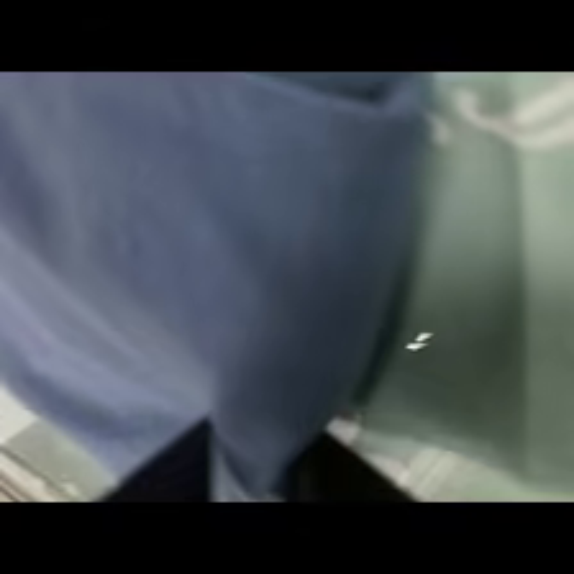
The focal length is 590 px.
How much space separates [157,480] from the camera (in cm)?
13.8

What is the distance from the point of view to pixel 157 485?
135mm

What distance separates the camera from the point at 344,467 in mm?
149
